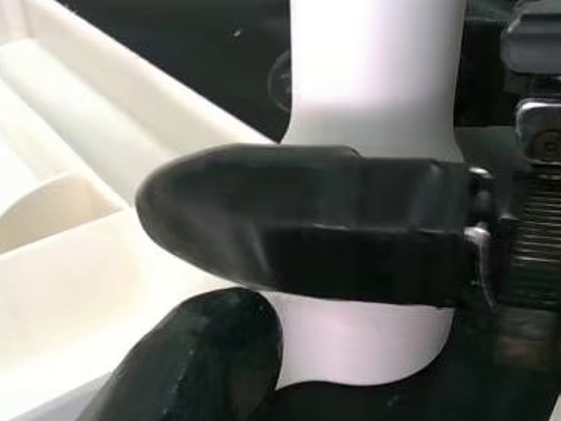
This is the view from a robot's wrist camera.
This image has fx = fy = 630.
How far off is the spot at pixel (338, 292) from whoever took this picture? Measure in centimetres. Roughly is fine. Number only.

9

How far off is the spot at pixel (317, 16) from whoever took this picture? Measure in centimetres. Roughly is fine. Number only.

11

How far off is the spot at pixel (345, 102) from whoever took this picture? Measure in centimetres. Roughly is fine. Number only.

12

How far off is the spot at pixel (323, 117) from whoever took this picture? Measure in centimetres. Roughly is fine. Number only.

12

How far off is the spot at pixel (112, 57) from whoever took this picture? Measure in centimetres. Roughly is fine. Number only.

26

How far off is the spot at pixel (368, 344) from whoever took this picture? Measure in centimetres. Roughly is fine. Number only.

14

